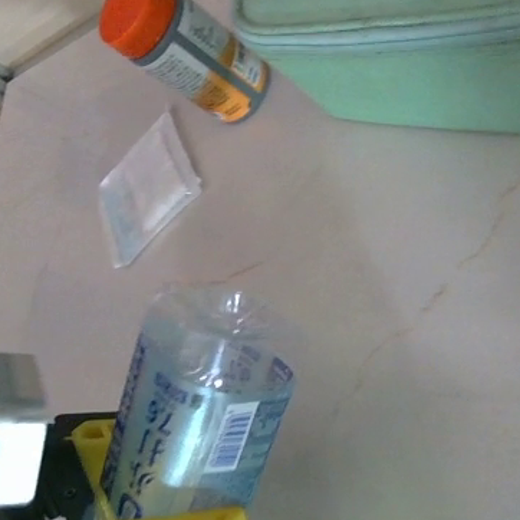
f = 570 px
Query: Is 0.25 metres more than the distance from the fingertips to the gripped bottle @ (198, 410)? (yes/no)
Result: yes
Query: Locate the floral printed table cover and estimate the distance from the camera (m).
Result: floral printed table cover not found
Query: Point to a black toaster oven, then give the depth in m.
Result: not in the image
